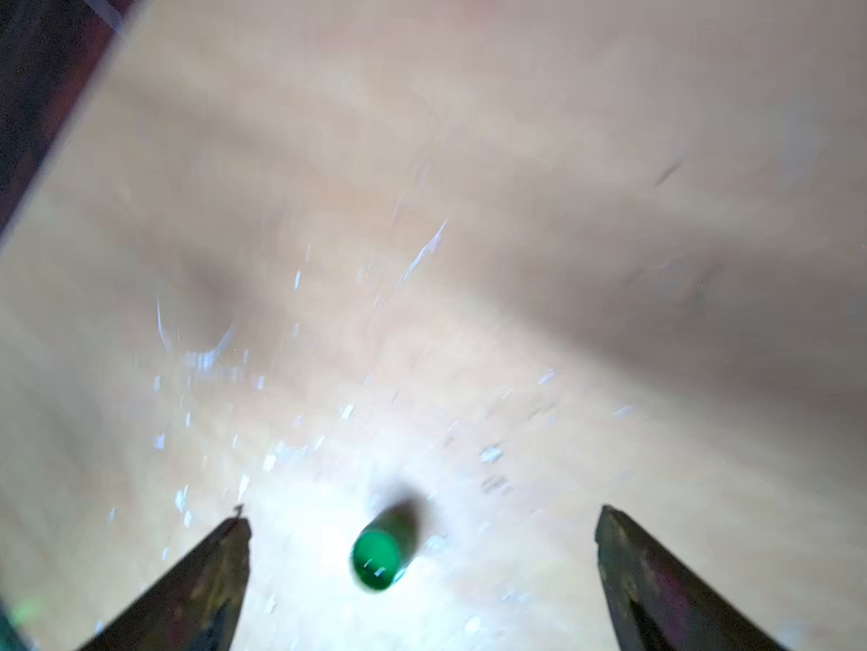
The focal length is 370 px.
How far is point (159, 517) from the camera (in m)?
0.283
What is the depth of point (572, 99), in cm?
26.0
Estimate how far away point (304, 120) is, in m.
0.321
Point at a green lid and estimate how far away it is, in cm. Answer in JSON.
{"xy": [374, 554], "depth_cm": 20.7}
